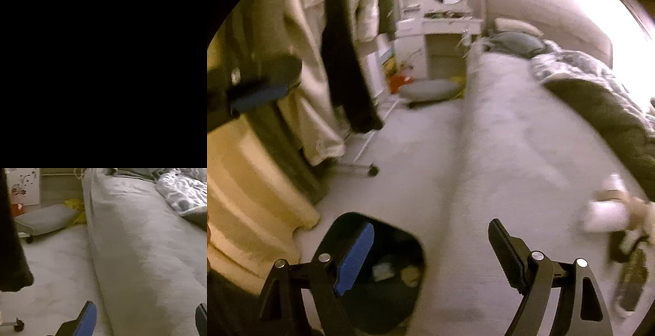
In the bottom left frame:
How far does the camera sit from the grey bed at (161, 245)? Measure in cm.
45.7 centimeters
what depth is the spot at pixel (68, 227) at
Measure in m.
1.354 meters
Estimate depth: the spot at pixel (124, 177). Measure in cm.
101.5 centimeters
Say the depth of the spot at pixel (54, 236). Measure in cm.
123.7 centimeters
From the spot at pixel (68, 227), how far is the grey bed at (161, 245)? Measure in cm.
100.3 centimeters
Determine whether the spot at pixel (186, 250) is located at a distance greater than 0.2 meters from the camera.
yes
